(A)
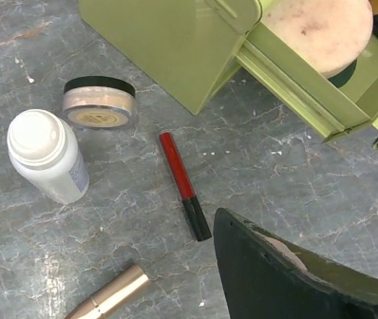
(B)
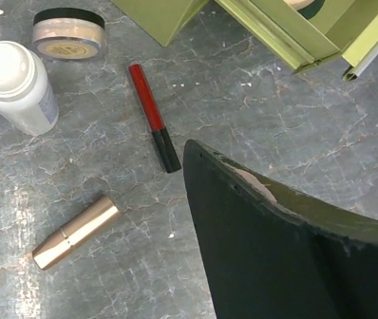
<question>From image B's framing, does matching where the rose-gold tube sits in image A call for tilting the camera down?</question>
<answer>no</answer>
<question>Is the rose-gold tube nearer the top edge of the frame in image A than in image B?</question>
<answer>no</answer>
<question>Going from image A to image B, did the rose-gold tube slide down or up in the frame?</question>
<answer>up</answer>
